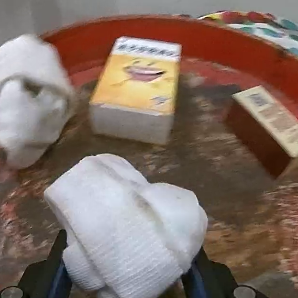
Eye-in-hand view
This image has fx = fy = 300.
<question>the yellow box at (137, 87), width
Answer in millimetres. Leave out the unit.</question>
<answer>54</answer>
